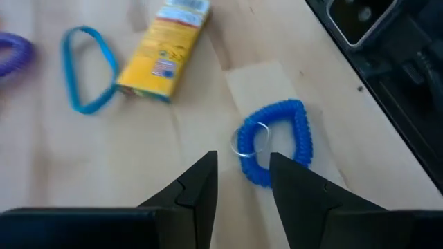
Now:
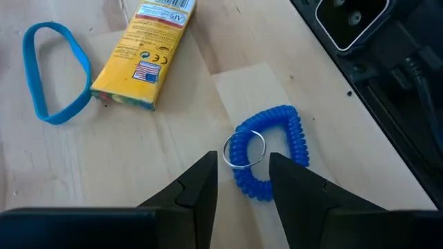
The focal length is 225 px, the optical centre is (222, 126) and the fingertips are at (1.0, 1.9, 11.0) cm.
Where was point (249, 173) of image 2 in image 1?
[254, 161]
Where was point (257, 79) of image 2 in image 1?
[267, 75]
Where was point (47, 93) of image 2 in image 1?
[80, 87]
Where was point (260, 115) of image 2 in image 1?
[268, 108]
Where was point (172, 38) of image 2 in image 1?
[188, 38]
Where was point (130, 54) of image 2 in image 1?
[150, 53]
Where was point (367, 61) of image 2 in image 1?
[379, 56]
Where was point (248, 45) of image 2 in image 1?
[259, 43]
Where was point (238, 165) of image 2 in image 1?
[244, 154]
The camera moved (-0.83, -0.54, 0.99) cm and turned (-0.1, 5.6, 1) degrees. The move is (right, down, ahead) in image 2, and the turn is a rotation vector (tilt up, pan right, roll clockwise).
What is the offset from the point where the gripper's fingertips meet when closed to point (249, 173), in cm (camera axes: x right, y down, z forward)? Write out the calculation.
Same point in image 1: (254, 161)
Lens distortion: small
With the camera's turn undone = (254, 161) rotated by (0.1, -5.6, -1) degrees = (232, 160)
Shift in x = 232 − 249 = -17 px
Pixels from centre = 232 − 222 = 10 px
Depth = (focal length × move right − pixels from centre × move ahead) / shift = (225 × (-0.83) − 10 × 0.99) / (-17) = (-186.75 − 9.9) / (-17) = -196.65 / (-17) = 11.6 cm
Right of the camera = (x − centre x) × depth / focal length = (249 − 222) × 11.6 / 225 = 1.4 cm
Down from the camera = (y − centre y) × depth / focal length = (173 − 126) × 11.6 / 225 = 2.4 cm
Offset = (right, down, depth) − fingertips = (1.4, 2.4, 11.6) − (1.0, 1.9, 11.0) = (0.4, 0.5, 0.6) cm
Between the fingers? yes
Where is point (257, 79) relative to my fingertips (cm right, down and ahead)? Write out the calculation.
Same point in image 1: (267, 75)
Lens distortion: small
With the camera's turn undone = (267, 75) rotated by (0.1, -5.6, -1) degrees = (244, 75)
Shift in x = 244 − 257 = -13 px
Pixels from centre = 244 − 222 = 22 px
Depth = (focal length × move right − pixels from centre × move ahead) / shift = (225 × (-0.83) − 22 × 0.99) / (-13) = (-186.75 − 21.78) / (-13) = -208.53 / (-13) = 16.0 cm
Right of the camera = (x − centre x) × depth / focal length = (257 − 222) × 16.0 / 225 = 2.5 cm
Down from the camera = (y − centre y) × depth / focal length = (79 − 126) × 16.0 / 225 = -3.3 cm
Offset = (right, down, depth) − fingertips = (2.5, -3.3, 16.0) − (1.0, 1.9, 11.0) = (1.5, -5.2, 5.0) cm
Between the fingers? no
